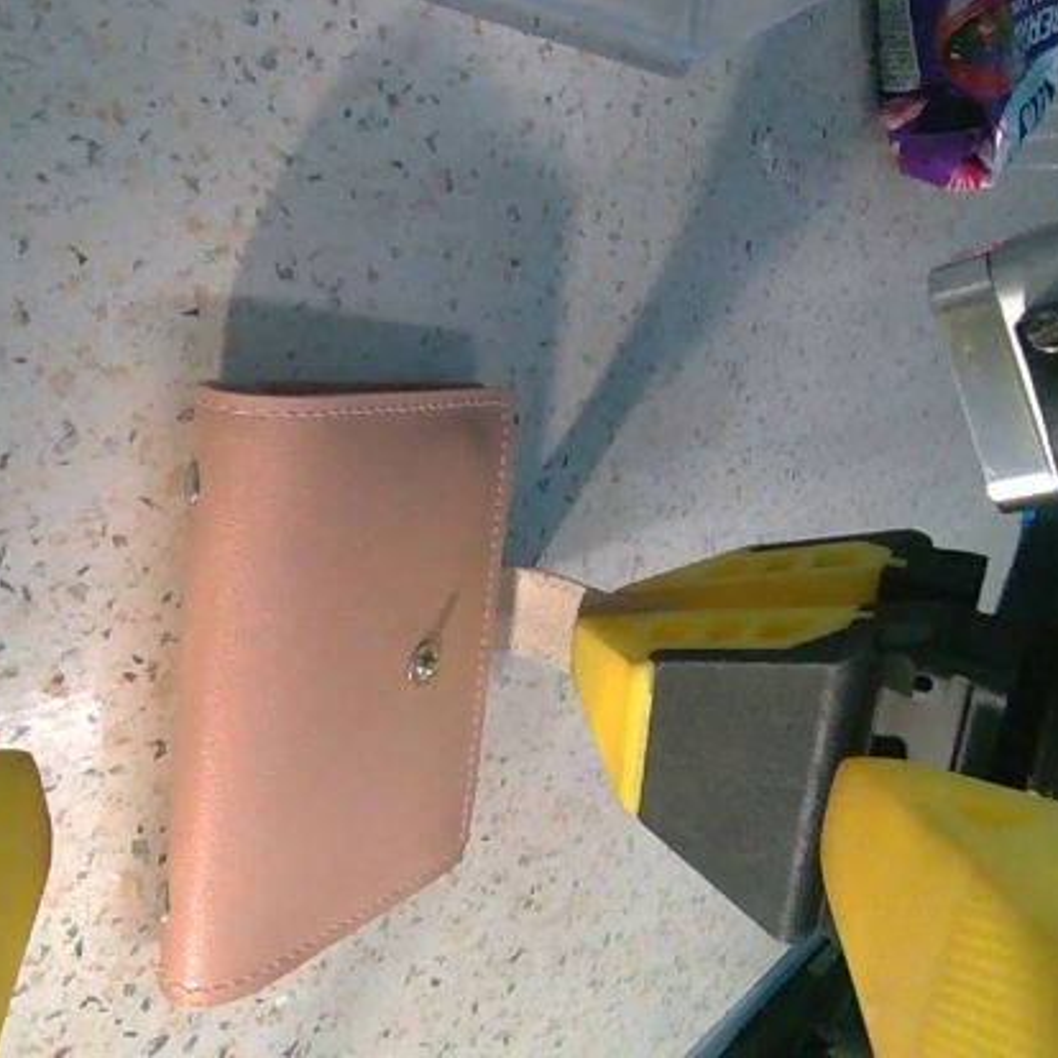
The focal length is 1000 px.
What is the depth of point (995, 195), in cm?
46.2
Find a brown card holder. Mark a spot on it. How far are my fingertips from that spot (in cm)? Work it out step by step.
Where the fingertips would meet: pixel (432, 808), depth ≈ 9.3 cm
Brown card holder: pixel (348, 514), depth ≈ 16.9 cm
Forward = object depth − fingertip depth = 16.9 − 9.3 = 7.6 cm
Right of the fingertips ≈ -1.3 cm
Down from the fingertips ≈ -2.2 cm
Straight-line distance = √(forward² + right² + down²) = √(7.6² + (-1.3)² + (-2.2)²) = 8.0 cm
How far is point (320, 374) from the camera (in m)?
0.185
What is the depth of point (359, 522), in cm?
17.1
